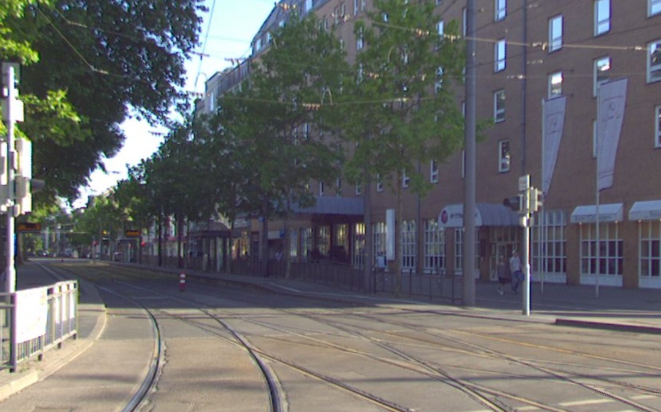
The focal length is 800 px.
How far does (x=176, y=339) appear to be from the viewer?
54.2 feet

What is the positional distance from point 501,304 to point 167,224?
42.3m

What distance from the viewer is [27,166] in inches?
617

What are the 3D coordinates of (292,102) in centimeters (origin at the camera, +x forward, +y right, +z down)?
(3565, -168, -442)

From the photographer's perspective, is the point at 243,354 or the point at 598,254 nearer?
the point at 243,354

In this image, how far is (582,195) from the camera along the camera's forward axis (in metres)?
37.8

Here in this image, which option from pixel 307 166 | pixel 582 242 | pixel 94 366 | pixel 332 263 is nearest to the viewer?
pixel 94 366

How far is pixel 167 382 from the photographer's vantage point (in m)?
10.5

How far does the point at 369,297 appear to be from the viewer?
29388 mm

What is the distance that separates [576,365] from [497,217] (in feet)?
97.2

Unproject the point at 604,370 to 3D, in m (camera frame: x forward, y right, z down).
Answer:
(11.69, 4.07, 2.39)

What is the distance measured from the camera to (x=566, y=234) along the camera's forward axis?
38648mm

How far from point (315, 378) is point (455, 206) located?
3848cm

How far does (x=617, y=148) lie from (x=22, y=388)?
24683 millimetres

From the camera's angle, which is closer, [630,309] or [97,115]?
[630,309]

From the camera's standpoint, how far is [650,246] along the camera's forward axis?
33925 mm

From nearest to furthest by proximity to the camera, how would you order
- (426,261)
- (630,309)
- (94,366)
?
(94,366), (630,309), (426,261)

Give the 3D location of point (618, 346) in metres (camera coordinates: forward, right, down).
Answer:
(15.26, 5.58, 2.66)

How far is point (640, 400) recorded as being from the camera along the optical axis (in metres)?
9.07

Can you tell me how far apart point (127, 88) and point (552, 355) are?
3193cm

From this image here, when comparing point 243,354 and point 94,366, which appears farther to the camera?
point 243,354

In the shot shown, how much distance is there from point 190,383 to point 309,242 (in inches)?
2446

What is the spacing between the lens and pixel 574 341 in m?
16.4
